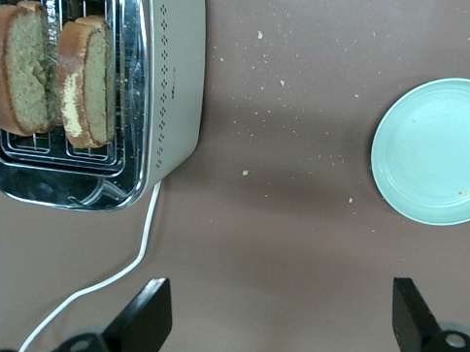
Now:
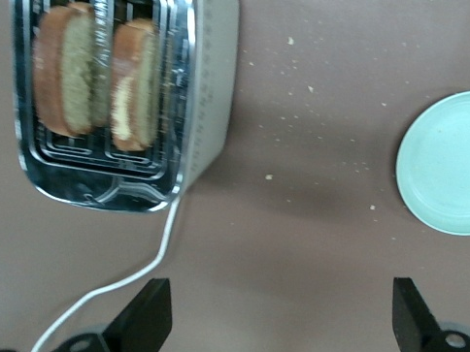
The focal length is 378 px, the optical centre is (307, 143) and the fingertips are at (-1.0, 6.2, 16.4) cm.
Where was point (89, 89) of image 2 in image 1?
[44, 88]
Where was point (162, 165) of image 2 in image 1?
[122, 162]
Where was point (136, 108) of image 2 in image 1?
[86, 105]
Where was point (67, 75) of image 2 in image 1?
[16, 73]
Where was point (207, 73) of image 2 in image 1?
[166, 68]
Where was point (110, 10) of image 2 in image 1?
[59, 7]
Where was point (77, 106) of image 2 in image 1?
[30, 105]
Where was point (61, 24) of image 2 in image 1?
[6, 23]
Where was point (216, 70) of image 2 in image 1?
[181, 66]
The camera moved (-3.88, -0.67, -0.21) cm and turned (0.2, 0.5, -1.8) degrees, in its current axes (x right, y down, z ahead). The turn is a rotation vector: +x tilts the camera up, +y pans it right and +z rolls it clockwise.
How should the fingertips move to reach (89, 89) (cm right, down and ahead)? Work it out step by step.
Same point in image 1: (44, 88)
Lens distortion: small
Corrected for the turn = (44, 88) rotated by (-0.2, -0.5, 1.8) degrees = (41, 81)
Disparity in x = 41 − 89 = -48 px
Pixels from centre = 41 − 307 = -266 px
Depth = (focal length × move right − pixels from centre × move ahead) / disparity = (378 × (-3.88) − (-266) × (-0.21)) / (-48) = (-1466.64 − 55.86) / (-48) = -1522.5 / (-48) = 31.7 cm
Right of the camera = (x − centre x) × depth / focal length = (89 − 307) × 31.7 / 378 = -18.3 cm
Down from the camera = (y − centre y) × depth / focal length = (89 − 143) × 31.7 / 378 = -4.5 cm
From the fingertips = (right, down, depth) − fingertips = (-18.3, -4.5, 31.7) − (-1.0, 6.2, 16.4) = (-17.3, -10.7, 15.3) cm
Between the fingers? no
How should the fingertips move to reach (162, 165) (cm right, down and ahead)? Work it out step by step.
Same point in image 1: (122, 162)
Lens distortion: small
Corrected for the turn = (122, 162) rotated by (-0.2, -0.5, 1.8) degrees = (117, 158)
Disparity in x = 117 − 162 = -45 px
Pixels from centre = 117 − 307 = -190 px
Depth = (focal length × move right − pixels from centre × move ahead) / disparity = (378 × (-3.88) − (-190) × (-0.21)) / (-45) = (-1466.64 − 39.9) / (-45) = -1506.54 / (-45) = 33.5 cm
Right of the camera = (x − centre x) × depth / focal length = (162 − 307) × 33.5 / 378 = -12.9 cm
Down from the camera = (y − centre y) × depth / focal length = (165 − 143) × 33.5 / 378 = 1.9 cm
From the fingertips = (right, down, depth) − fingertips = (-12.9, 1.9, 33.5) − (-1.0, 6.2, 16.4) = (-11.9, -4.3, 17.1) cm
Between the fingers? no
